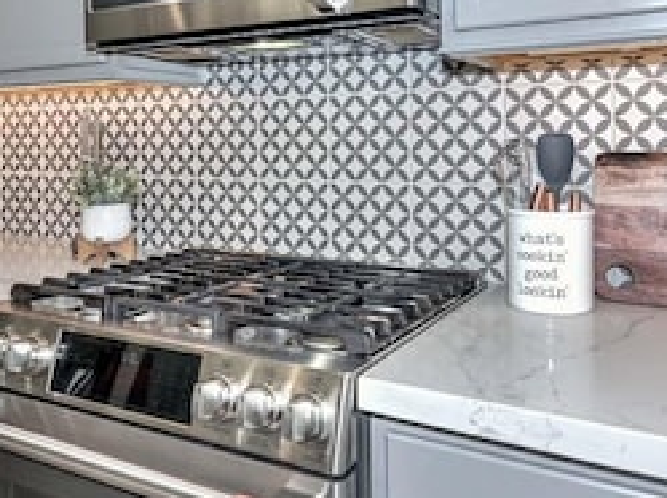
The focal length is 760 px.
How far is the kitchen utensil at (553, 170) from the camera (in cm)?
131.7
